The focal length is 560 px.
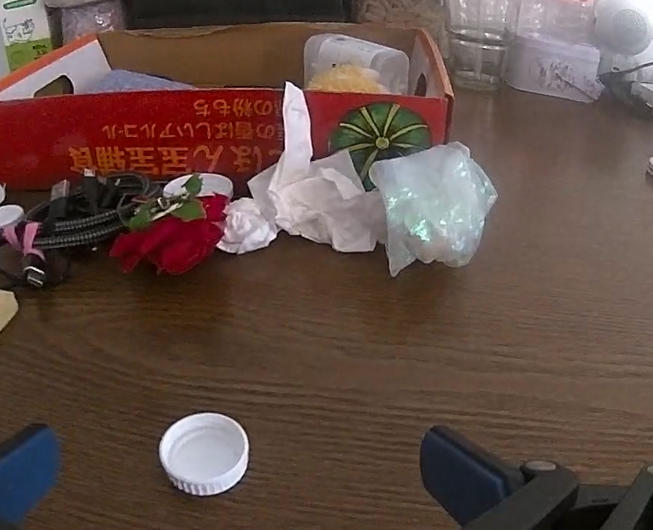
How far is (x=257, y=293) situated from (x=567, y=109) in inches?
17.14

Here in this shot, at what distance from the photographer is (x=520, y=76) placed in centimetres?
57.5

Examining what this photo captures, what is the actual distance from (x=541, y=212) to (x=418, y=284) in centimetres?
12.6

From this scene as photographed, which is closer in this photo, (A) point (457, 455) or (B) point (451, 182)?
(A) point (457, 455)

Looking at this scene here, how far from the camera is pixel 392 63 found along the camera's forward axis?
41.6cm

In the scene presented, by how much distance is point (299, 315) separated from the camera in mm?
254

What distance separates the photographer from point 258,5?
59.1 centimetres

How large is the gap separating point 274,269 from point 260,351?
0.059 metres

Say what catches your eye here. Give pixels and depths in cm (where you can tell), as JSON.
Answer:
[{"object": "coiled black cable", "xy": [83, 222]}, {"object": "white bottle cap", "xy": [204, 452], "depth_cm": 18.4}, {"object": "clear plastic wad", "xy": [435, 207]}, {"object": "red cardboard box", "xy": [210, 140], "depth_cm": 32.3}]

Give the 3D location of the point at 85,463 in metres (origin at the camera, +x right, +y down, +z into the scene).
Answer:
(-0.086, 0.072, 0.180)

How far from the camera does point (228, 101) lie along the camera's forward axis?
1.006 feet

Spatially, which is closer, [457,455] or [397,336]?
[457,455]

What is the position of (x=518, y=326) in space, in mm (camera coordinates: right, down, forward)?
(92, 28, 253)

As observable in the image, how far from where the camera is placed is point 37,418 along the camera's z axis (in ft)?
0.638

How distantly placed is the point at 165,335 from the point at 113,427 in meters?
0.054

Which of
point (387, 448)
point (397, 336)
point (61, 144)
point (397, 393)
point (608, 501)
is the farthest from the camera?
point (61, 144)

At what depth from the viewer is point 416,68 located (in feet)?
1.509

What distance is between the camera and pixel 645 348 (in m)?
0.241
